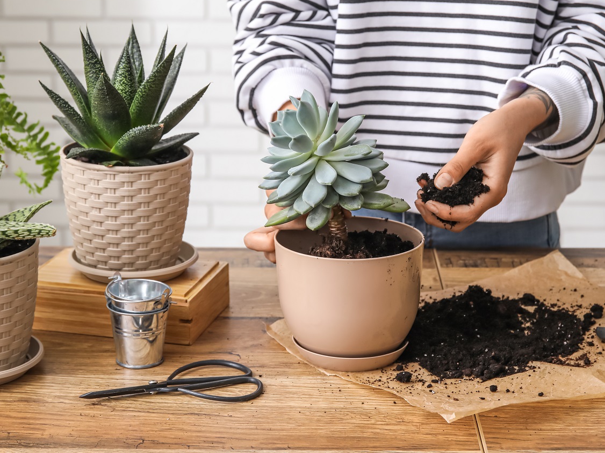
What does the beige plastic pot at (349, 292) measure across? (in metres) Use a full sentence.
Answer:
Edge to edge, the beige plastic pot at (349, 292) spans 0.14m.
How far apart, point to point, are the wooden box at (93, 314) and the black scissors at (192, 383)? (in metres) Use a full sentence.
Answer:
The real-world distance between the wooden box at (93, 314) and the black scissors at (192, 383) is approximately 0.17m.
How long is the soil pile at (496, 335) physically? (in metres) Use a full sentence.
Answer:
The maximum extent of the soil pile at (496, 335) is roughly 0.20m.
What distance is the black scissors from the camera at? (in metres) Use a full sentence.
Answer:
The scene depth at the black scissors is 1.29m.
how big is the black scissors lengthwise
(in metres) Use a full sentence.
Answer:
The object referred to as the black scissors is roughly 0.18m long.
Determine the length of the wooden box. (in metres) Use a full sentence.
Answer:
The maximum extent of the wooden box is roughly 0.21m.
